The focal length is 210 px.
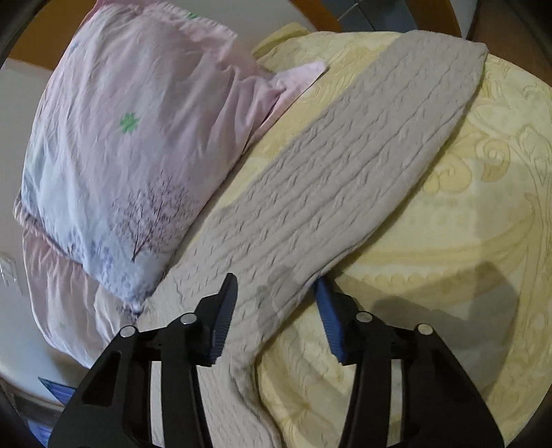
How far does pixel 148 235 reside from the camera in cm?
21.8

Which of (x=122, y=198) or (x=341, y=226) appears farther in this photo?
(x=122, y=198)

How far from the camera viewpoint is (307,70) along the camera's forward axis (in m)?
0.19

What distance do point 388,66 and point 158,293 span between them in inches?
15.12

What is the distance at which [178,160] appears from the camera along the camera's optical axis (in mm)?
182

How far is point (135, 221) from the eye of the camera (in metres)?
0.20

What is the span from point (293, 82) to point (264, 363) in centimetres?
26.7

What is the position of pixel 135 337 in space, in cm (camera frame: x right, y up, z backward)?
(-5.4, -4.4, -6.0)

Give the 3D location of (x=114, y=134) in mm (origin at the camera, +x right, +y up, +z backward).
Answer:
(-162, 91, -153)

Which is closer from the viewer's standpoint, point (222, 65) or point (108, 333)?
point (222, 65)

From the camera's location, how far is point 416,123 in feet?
0.32

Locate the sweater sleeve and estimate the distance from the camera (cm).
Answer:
(362,172), 11.5 cm

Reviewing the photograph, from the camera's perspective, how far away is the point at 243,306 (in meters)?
0.14

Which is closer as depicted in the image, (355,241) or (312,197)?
(355,241)

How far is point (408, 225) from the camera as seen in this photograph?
0.10 metres

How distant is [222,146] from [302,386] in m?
0.21

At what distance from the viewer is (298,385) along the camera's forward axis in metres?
0.10

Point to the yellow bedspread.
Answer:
[465,241]

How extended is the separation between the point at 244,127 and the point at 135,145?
11.2 cm
